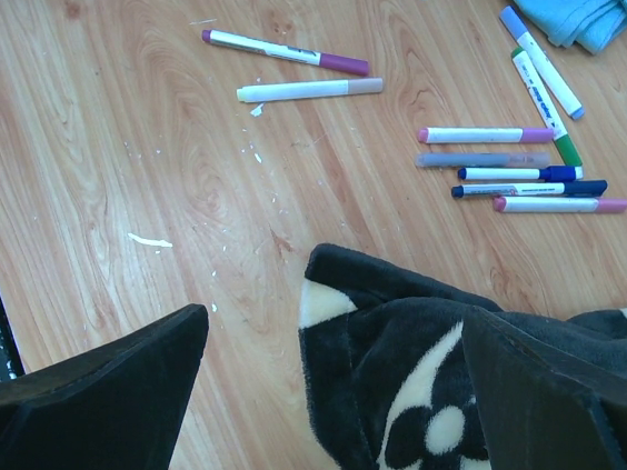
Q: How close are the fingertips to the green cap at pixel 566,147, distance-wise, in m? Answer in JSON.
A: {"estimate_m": 0.329}
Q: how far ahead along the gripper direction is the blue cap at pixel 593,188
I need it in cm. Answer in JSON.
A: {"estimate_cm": 21.1}
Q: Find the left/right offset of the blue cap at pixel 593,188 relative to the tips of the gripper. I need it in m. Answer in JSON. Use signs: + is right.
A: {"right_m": 0.218}
